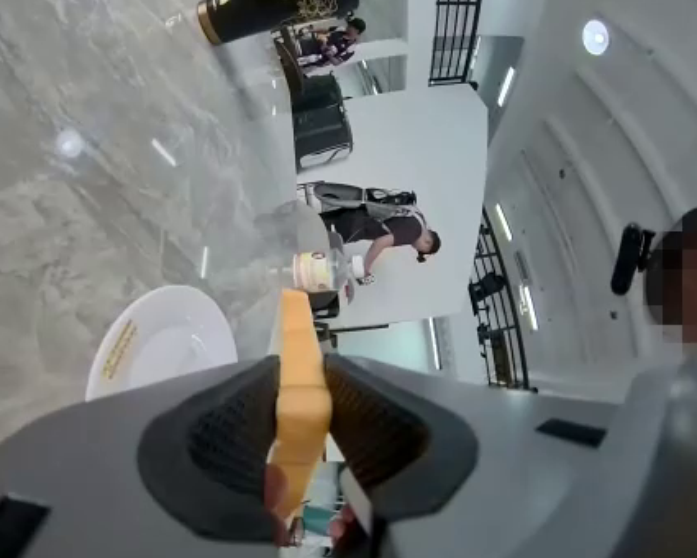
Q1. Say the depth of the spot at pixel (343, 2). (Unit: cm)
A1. 16.4 centimeters.

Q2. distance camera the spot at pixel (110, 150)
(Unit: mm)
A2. 87 millimeters.

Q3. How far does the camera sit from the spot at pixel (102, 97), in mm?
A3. 73 millimeters.

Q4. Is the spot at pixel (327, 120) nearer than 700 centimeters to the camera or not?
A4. Yes.

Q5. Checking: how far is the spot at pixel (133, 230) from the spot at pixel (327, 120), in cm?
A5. 331.3 centimeters.

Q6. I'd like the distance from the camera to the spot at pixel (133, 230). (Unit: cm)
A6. 11.1 centimeters.

